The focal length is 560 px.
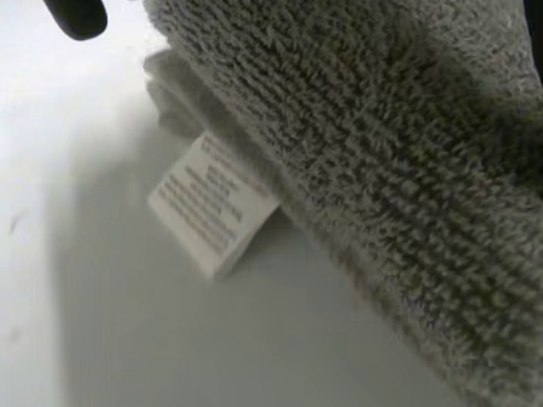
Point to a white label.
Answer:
(214,204)

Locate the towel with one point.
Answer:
[378, 131]

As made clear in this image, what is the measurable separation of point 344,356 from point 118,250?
0.154 meters

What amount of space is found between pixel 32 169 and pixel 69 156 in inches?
1.04

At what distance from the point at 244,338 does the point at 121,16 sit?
1.039 feet

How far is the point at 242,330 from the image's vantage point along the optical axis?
329 millimetres

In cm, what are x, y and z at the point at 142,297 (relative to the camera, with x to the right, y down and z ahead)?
(-7.6, 5.5, 34.4)

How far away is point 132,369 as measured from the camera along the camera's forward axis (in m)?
0.322

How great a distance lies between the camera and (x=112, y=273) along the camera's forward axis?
0.353 metres

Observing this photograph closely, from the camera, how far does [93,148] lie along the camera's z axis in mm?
411

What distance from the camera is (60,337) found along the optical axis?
33.5 cm

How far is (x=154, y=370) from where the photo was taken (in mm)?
320

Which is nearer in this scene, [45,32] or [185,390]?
[185,390]

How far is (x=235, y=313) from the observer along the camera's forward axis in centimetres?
33.5

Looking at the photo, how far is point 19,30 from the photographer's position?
0.500 meters

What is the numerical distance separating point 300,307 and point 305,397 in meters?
0.052

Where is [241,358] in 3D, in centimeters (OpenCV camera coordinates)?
(-1.6, 8.6, 32.0)

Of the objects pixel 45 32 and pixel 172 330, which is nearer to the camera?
pixel 172 330
